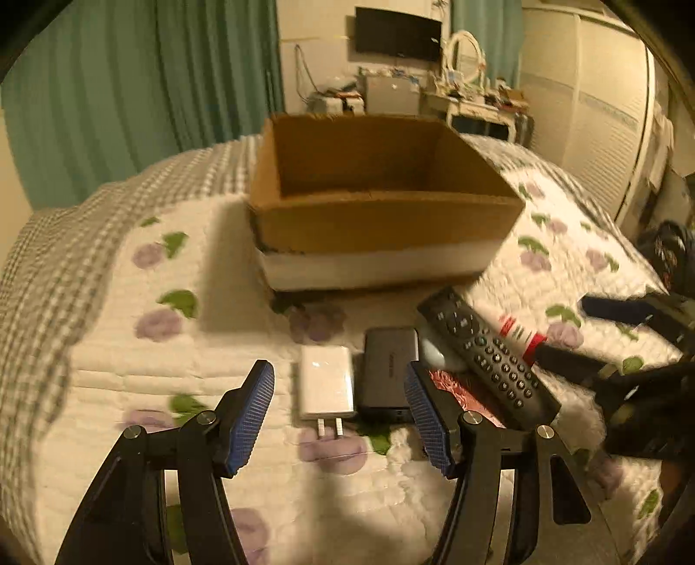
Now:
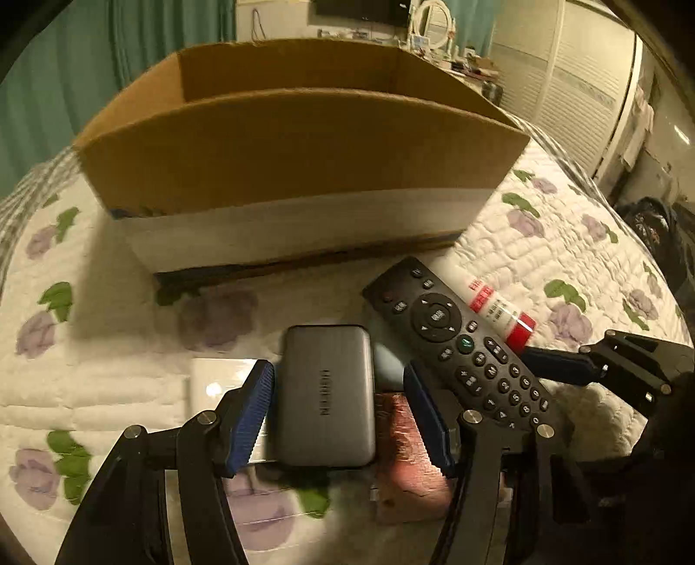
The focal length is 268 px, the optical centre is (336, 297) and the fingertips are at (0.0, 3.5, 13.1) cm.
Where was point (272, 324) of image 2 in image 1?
[355, 327]
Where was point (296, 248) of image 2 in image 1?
[373, 281]
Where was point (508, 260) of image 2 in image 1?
[519, 290]
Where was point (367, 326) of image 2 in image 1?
[418, 328]
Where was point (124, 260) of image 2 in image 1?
[239, 278]
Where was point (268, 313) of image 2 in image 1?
[352, 321]
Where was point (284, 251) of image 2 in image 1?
[365, 282]
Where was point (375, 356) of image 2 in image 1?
[423, 347]
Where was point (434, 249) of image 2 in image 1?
[464, 281]
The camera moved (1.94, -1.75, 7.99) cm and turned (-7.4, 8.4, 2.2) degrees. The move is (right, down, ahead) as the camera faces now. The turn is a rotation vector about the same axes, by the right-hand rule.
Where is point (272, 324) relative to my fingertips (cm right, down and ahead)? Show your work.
Match in image 1: (355, 327)
Lens distortion: small
Without the rotation = (355, 327) rotated by (7.4, -8.4, -2.2) degrees = (316, 292)
Shift in x = 316 − 272 = 44 px
Pixels from centre = 316 − 336 = -20 px
Depth = (focal length × move right − pixels from centre × move ahead) / shift = (268 × 1.94 − (-20) × 7.99) / 44 = (519.92 − (-159.8)) / 44 = 679.72 / 44 = 15.4 cm
Right of the camera = (x − centre x) × depth / focal length = (272 − 336) × 15.4 / 268 = -3.7 cm
Down from the camera = (y − centre y) × depth / focal length = (324 − 297) × 15.4 / 268 = 1.6 cm
From the fingertips = (right, down, depth) − fingertips = (-3.7, 1.6, 15.4) − (0.0, 3.5, 13.1) = (-3.7, -1.9, 2.3) cm
Between the fingers? no
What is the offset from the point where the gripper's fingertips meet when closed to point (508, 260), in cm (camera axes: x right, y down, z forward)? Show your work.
Match in image 1: (519, 290)
Lens distortion: too large to triangulate
Depth ≈ 18.4 cm
Right of the camera ≈ 14.0 cm
Down from the camera ≈ -3.0 cm
From the fingertips = (right, down, depth) − fingertips = (14.0, -3.0, 18.4) − (0.0, 3.5, 13.1) = (14.0, -6.5, 5.3) cm
Between the fingers? no
